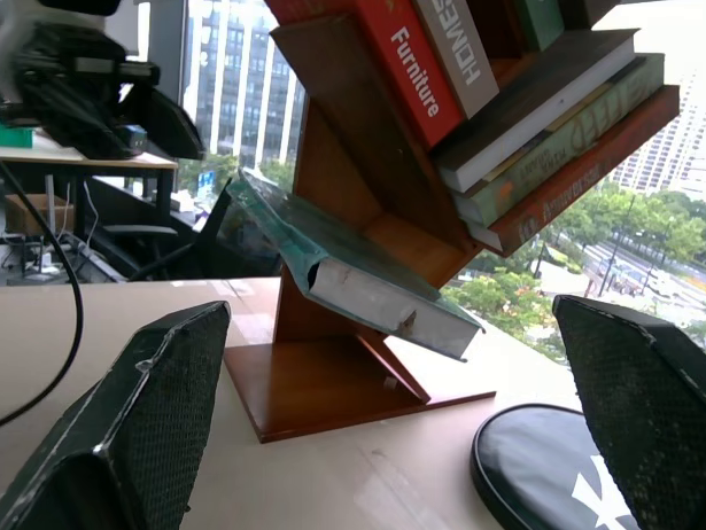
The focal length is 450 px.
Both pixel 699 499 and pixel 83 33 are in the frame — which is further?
pixel 83 33

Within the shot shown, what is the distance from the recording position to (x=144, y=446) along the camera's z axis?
63 mm

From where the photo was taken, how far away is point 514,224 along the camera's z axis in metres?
0.35

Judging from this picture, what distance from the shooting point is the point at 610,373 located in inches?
3.18

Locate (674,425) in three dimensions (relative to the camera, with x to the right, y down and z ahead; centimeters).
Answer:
(4.7, 2.3, 6.6)

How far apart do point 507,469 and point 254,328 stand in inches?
12.36

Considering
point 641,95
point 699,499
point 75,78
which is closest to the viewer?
point 699,499

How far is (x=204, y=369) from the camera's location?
8.8 cm

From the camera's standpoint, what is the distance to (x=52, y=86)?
248 mm

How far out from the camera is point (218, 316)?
98mm

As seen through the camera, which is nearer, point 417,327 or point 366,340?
point 417,327

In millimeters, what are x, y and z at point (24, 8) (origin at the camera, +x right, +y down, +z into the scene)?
(-186, -146, 249)

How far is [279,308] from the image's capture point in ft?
1.60

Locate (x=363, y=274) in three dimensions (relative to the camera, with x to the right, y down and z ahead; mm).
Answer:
(6, 5, 250)

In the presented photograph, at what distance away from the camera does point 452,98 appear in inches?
12.68

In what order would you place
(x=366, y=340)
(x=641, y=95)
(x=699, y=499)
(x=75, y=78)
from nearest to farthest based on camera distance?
(x=699, y=499) < (x=75, y=78) < (x=641, y=95) < (x=366, y=340)

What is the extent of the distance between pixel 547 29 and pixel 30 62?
0.37 meters

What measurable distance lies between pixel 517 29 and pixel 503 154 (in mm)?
108

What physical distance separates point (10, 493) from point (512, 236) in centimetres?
34.6

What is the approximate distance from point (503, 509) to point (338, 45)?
0.35m

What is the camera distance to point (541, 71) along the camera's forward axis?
36.8 centimetres

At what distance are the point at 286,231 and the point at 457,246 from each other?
19.7 cm
